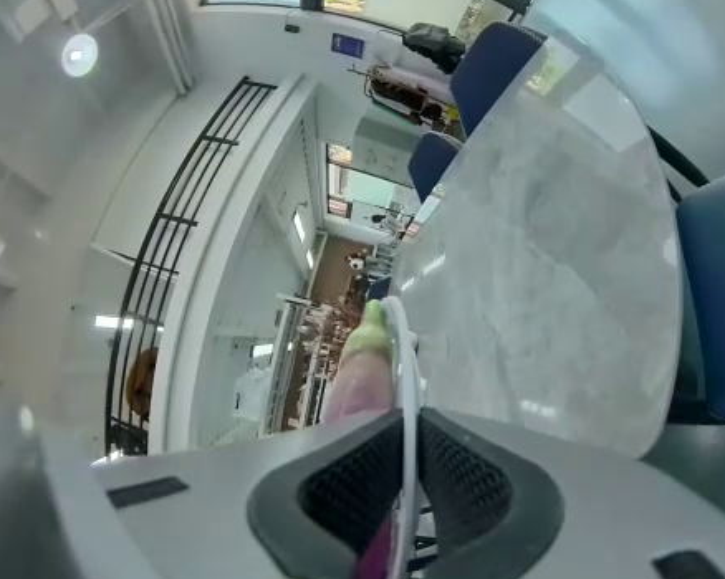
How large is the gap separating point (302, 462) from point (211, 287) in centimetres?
317.8

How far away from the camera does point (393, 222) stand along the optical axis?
191.70 inches

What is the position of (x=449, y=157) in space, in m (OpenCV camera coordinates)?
(0.292, -0.471, 0.788)

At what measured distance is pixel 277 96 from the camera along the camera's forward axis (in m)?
3.228

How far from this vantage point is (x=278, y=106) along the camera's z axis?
3.205 m

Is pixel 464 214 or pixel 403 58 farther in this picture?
pixel 403 58

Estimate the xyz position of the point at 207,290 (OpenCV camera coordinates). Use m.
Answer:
(-1.761, 0.007, 2.733)

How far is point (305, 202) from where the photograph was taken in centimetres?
520.6

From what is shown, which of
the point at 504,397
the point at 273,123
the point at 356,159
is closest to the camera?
the point at 504,397

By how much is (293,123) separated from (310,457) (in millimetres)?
4187

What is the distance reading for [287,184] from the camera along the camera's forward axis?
455.9 centimetres

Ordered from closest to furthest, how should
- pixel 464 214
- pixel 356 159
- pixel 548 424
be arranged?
pixel 548 424
pixel 464 214
pixel 356 159

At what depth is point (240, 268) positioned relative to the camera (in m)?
3.790

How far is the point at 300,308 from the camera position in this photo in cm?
327.3

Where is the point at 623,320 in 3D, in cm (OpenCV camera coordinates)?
(19.0, 2.3, 12.3)

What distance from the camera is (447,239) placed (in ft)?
1.905

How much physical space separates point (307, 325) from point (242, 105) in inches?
140.93

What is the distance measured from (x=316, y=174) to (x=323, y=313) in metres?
3.489

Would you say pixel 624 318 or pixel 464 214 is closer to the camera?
pixel 624 318

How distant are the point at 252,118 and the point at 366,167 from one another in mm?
2140

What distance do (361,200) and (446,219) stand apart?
4588 millimetres

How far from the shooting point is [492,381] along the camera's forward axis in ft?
0.904

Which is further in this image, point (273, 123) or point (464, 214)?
point (273, 123)
